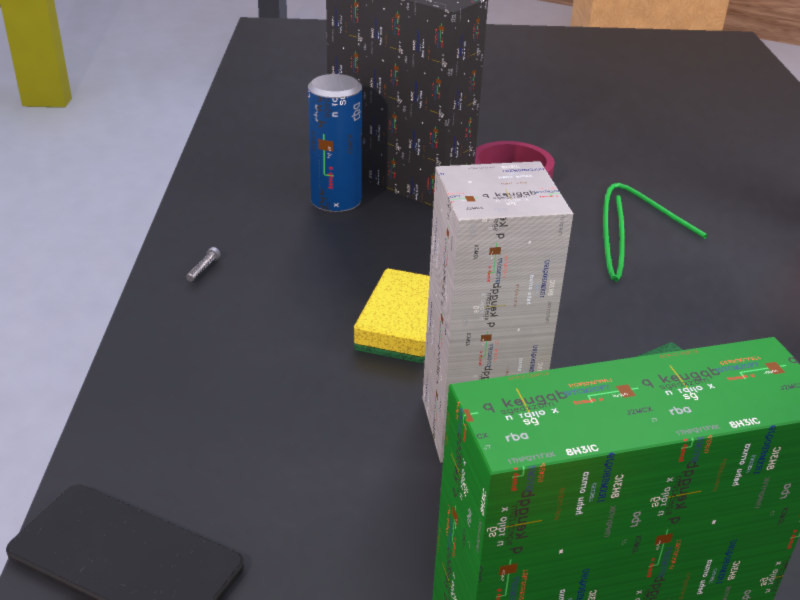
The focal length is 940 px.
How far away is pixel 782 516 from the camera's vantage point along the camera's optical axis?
45.2 cm

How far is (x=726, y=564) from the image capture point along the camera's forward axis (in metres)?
0.46

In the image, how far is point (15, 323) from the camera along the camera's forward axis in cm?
206.7

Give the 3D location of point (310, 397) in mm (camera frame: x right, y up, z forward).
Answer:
(-70, -77, 736)

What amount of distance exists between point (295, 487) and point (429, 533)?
101mm

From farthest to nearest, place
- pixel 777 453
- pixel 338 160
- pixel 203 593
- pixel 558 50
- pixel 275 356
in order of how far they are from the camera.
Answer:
pixel 558 50
pixel 338 160
pixel 275 356
pixel 203 593
pixel 777 453

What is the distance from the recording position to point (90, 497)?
633 millimetres

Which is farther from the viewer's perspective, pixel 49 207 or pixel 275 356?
pixel 49 207

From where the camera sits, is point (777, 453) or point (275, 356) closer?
point (777, 453)

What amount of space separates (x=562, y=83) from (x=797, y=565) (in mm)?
827

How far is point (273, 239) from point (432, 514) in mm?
385

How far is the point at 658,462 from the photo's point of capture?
15.92 inches

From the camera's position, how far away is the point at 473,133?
979 millimetres

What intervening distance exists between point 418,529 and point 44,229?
202.3 cm

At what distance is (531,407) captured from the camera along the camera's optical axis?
1.363ft

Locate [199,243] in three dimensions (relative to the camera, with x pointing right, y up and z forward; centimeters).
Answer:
(-19.7, 5.6, 92.0)

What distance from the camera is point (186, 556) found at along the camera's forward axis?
594mm

